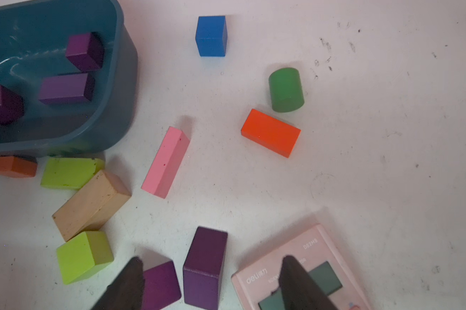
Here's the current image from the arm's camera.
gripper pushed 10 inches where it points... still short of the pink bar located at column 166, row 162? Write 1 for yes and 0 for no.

0

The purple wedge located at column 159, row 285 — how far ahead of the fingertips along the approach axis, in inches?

around 2.5 inches

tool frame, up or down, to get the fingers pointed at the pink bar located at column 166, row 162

down

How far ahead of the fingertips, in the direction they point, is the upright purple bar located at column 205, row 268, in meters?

around 0.060 meters

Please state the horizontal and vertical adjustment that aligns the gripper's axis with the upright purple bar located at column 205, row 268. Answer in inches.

left: 0.2 inches and down: 3.2 inches

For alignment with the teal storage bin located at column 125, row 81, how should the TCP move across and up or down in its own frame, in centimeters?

left: 9.0 centimeters and up: 2.5 centimeters

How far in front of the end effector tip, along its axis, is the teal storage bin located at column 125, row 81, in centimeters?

around 17.9 centimeters

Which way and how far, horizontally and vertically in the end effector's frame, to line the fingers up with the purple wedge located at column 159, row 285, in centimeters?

left: 4.4 centimeters and down: 10.6 centimeters

